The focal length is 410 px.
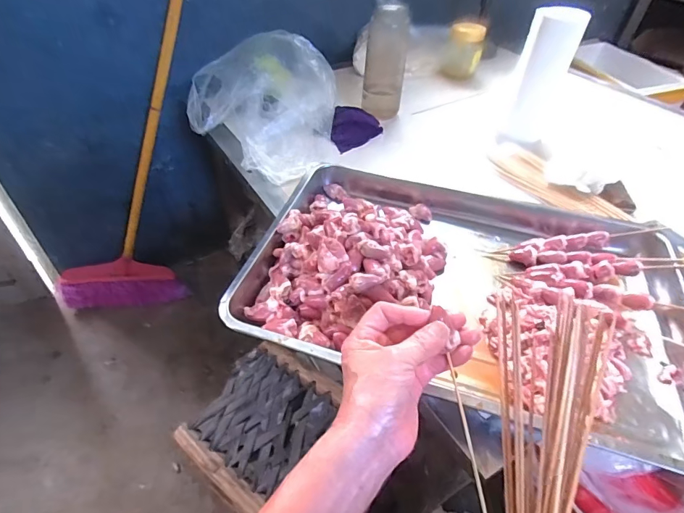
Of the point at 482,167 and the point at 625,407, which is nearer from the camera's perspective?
the point at 625,407

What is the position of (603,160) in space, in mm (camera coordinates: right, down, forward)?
(472, -174, 787)

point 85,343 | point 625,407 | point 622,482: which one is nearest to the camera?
point 625,407

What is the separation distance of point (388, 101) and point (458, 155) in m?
0.175

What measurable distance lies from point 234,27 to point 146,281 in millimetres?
638

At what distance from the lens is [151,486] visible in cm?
76.9

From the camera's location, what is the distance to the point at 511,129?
747 millimetres

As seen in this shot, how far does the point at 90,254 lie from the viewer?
0.998 meters

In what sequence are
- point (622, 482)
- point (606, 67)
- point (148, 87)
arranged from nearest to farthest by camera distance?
1. point (622, 482)
2. point (148, 87)
3. point (606, 67)

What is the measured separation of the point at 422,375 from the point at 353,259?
0.147 metres

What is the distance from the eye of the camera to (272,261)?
0.512m

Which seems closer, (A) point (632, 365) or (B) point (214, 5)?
(A) point (632, 365)

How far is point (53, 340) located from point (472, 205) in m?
0.999

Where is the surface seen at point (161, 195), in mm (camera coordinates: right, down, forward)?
(-443, -150, 984)

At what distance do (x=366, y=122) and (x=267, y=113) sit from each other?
0.188m

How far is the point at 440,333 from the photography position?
0.345 metres

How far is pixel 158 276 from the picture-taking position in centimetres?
104.9

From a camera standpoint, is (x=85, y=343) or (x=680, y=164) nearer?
(x=680, y=164)

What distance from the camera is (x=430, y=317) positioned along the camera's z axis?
0.359 m

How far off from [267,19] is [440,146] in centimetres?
49.4

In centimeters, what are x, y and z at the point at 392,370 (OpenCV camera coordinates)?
(3.6, 8.5, 31.0)

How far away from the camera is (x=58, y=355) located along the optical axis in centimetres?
93.1

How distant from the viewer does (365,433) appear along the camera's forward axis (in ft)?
0.965
